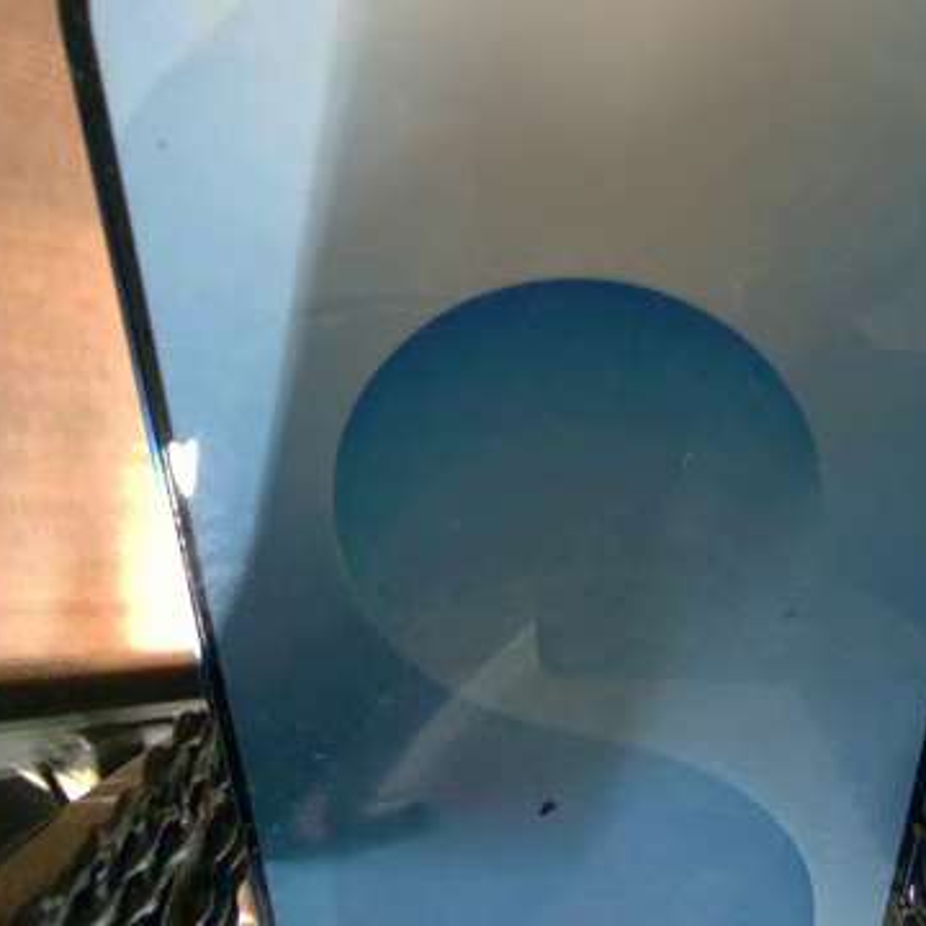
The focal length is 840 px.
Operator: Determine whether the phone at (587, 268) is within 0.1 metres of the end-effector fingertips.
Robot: Yes
